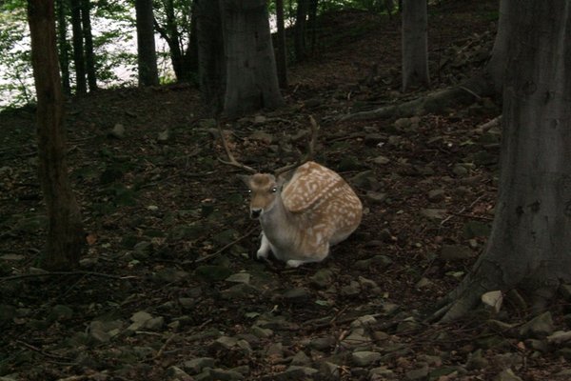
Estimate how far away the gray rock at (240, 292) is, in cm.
679.7
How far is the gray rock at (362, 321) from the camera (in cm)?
588.3
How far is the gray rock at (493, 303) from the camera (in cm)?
546.5
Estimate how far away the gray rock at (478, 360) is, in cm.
475.8
